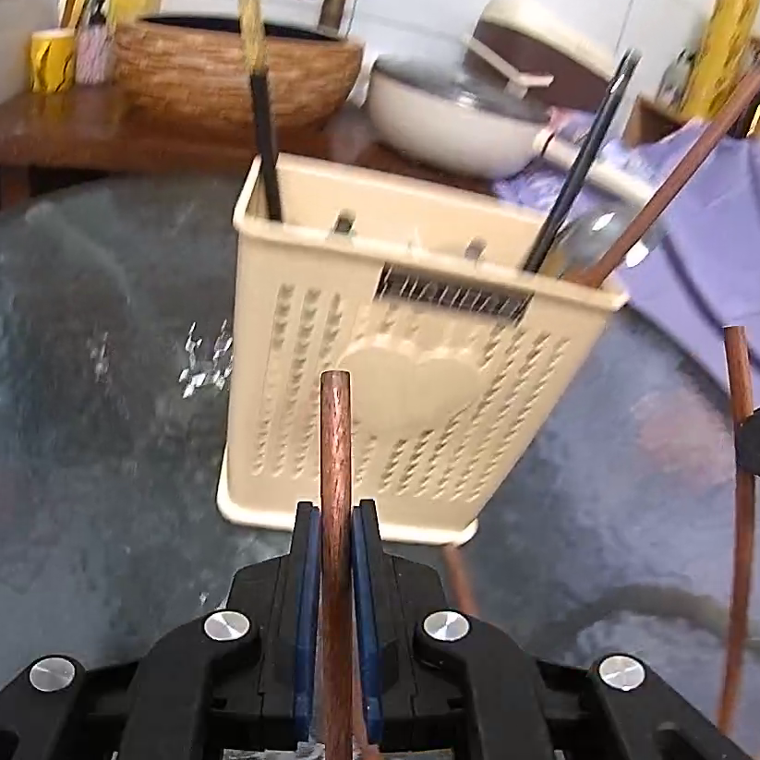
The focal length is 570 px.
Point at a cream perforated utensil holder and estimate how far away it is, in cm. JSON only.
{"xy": [388, 281], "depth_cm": 18.2}
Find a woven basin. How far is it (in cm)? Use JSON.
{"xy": [183, 68], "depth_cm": 63.5}
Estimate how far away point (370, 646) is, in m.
0.08
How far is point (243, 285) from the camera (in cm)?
18.5
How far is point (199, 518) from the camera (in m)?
0.27
